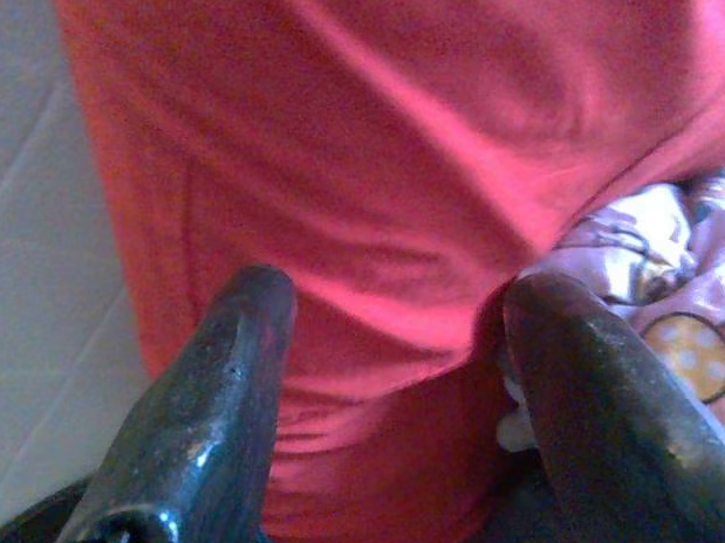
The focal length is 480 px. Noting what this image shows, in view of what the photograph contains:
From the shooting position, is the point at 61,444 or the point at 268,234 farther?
the point at 61,444

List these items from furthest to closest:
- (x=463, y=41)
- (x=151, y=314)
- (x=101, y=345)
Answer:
(x=101, y=345), (x=151, y=314), (x=463, y=41)

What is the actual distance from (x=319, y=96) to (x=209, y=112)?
0.035 meters

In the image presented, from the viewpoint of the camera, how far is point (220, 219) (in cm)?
17.6

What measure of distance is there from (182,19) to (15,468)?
1.565ft

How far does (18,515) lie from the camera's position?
0.465 meters

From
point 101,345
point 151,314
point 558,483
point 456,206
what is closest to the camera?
point 558,483

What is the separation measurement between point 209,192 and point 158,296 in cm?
8.3

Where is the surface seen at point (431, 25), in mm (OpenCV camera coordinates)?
(19, -70, 133)

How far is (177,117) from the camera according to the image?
0.147 metres

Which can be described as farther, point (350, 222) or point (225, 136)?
point (350, 222)

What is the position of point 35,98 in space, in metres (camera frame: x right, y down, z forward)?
(-0.189, -0.100, 0.270)

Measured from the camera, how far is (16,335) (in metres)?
0.354

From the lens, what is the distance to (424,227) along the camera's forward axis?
0.688 ft

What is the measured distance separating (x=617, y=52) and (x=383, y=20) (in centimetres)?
10.4

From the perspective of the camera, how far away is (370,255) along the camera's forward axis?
210 millimetres

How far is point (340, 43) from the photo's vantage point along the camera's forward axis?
0.129m

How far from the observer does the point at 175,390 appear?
2.42 inches

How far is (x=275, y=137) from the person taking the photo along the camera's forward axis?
150 mm

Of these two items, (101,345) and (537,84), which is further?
(101,345)

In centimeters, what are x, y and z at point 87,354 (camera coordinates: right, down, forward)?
(-23.6, 7.1, 40.2)

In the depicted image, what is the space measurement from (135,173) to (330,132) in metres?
0.076

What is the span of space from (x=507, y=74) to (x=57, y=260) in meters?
0.328
